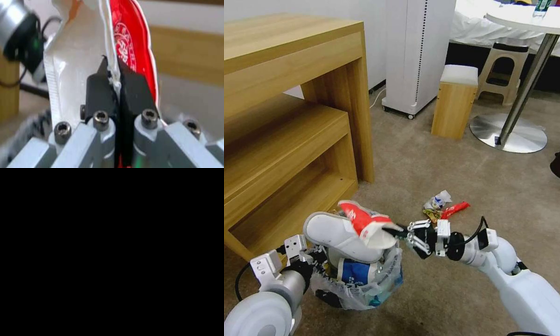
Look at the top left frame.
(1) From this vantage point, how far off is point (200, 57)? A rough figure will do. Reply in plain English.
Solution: Looking through the camera, point (200, 57) is about 0.47 metres away.
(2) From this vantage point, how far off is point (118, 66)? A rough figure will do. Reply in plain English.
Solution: Looking through the camera, point (118, 66) is about 0.13 metres away.
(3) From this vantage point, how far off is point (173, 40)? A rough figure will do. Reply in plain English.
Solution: Looking through the camera, point (173, 40) is about 0.48 metres away.
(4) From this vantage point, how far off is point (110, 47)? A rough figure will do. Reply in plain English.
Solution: Looking through the camera, point (110, 47) is about 0.13 metres away.
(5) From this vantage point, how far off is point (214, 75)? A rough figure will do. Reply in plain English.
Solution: Looking through the camera, point (214, 75) is about 0.46 metres away.
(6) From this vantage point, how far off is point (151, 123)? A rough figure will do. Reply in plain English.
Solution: Looking through the camera, point (151, 123) is about 0.10 metres away.
